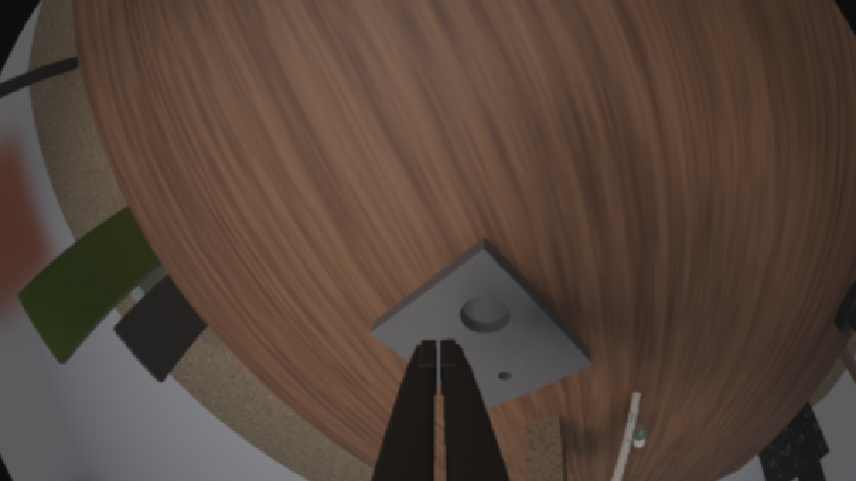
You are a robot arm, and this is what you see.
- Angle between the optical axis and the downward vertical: 31 degrees
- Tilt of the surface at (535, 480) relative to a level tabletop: 90 degrees
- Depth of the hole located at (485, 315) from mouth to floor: 9 mm
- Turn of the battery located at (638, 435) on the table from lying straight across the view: 58 degrees
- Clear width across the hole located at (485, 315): 28 mm
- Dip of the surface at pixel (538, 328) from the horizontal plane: 0 degrees
